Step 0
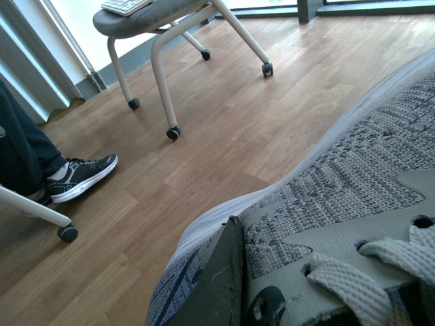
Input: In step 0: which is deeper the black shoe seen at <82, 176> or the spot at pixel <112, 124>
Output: The spot at pixel <112, 124>
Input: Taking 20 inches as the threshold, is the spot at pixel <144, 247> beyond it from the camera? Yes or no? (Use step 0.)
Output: Yes
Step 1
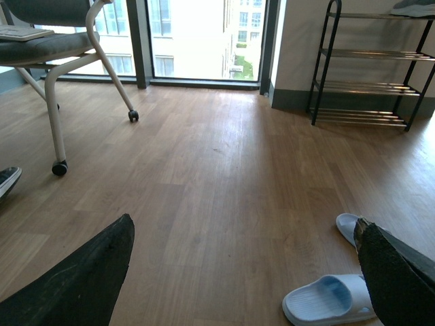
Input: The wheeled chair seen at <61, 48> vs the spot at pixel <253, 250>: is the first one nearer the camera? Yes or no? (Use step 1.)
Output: No
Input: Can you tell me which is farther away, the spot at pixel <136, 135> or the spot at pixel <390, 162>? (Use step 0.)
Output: The spot at pixel <136, 135>
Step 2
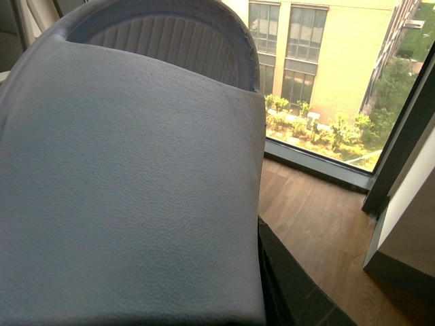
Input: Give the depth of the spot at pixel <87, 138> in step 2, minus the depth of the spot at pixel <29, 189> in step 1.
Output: -32.9 inches
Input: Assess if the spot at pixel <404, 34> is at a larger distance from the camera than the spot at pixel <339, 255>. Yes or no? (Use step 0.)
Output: Yes
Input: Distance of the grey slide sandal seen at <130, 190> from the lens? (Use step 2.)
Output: About 2.4 inches
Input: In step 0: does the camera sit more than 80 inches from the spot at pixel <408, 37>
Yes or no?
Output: No
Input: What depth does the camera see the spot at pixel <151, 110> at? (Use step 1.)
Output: About 58.8 inches
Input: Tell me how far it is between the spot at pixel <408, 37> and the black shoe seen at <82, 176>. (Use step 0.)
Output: About 51.7 inches
